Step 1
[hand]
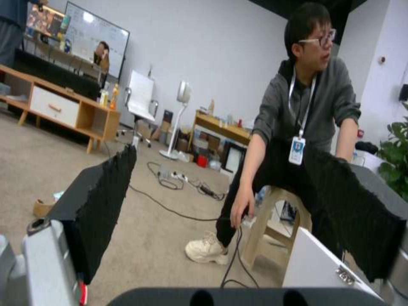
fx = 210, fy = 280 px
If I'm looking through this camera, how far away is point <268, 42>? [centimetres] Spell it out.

five hundred nineteen centimetres

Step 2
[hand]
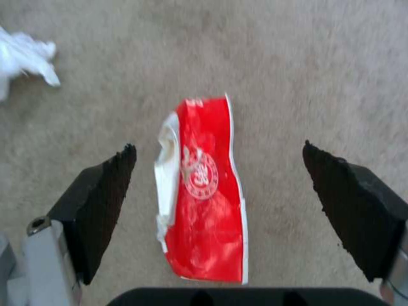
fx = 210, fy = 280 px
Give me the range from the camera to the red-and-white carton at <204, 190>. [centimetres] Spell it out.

twenty-two centimetres

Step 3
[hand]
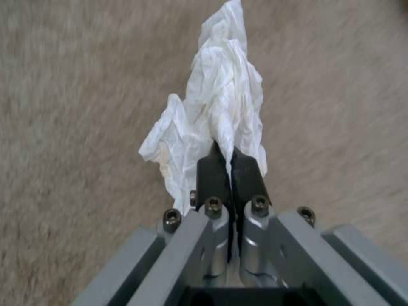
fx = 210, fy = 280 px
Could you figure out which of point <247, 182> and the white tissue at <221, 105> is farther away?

the white tissue at <221, 105>

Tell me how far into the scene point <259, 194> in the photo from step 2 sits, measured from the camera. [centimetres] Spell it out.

twenty-five centimetres

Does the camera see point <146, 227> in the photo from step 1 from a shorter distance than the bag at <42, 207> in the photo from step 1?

no

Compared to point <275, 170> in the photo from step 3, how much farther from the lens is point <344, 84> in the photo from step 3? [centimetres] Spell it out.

three centimetres

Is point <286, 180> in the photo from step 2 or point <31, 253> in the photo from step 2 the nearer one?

point <31, 253> in the photo from step 2

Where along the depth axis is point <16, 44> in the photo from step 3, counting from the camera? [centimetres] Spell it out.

sixteen centimetres

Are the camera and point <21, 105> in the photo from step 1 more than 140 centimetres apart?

yes

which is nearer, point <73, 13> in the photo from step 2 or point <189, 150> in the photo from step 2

point <189, 150> in the photo from step 2

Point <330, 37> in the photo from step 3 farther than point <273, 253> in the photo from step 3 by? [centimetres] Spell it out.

twelve centimetres

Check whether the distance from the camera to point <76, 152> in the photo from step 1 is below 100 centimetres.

no

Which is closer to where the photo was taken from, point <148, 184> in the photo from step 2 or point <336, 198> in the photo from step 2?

point <336, 198> in the photo from step 2

